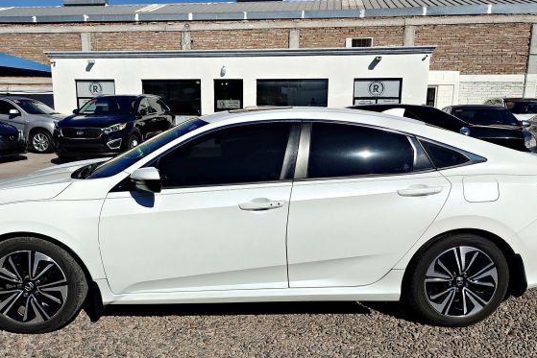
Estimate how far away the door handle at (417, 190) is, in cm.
282.1
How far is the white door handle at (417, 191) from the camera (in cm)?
282.1
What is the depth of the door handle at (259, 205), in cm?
283.6
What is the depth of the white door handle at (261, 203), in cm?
283.6
